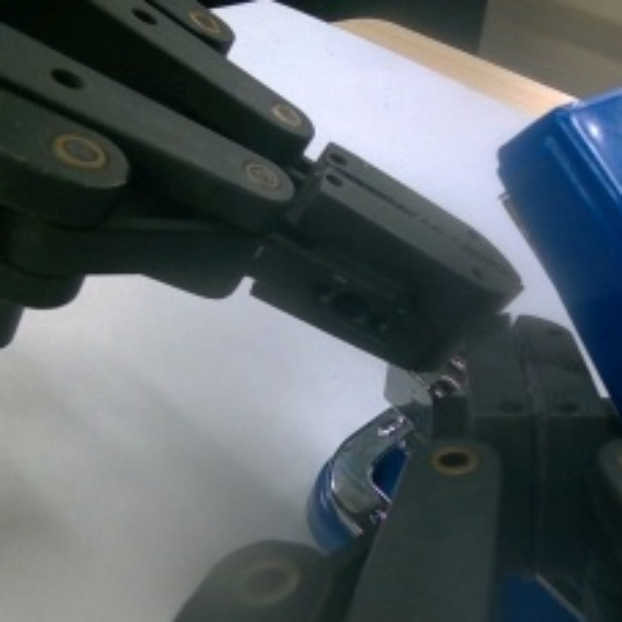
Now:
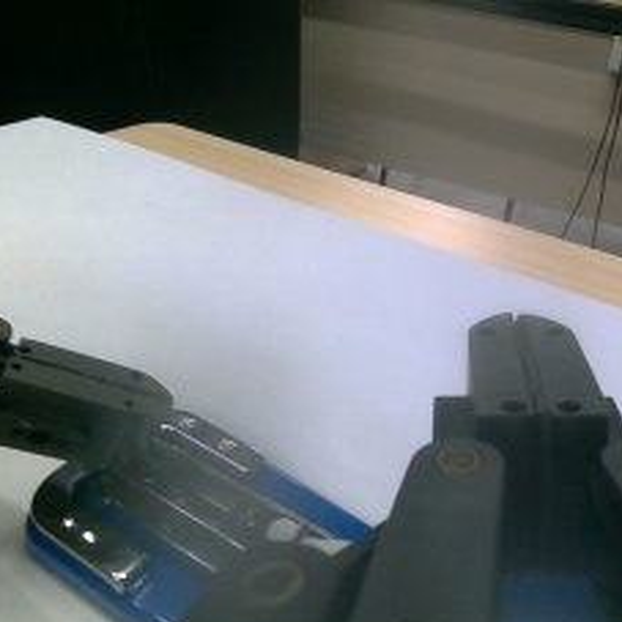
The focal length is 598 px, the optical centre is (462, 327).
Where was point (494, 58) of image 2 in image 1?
out of view
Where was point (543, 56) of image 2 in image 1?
out of view
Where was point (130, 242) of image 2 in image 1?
[372, 147]
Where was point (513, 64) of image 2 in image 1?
out of view
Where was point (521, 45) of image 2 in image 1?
out of view
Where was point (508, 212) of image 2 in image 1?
out of view
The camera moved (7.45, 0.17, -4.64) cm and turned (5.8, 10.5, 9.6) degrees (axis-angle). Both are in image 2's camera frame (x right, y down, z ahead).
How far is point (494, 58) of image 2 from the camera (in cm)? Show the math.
Same point in image 1: out of view, so can't triangulate
Depth ≈ 133.7 cm
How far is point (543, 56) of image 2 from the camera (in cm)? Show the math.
Same point in image 1: out of view, so can't triangulate
Depth ≈ 129.4 cm
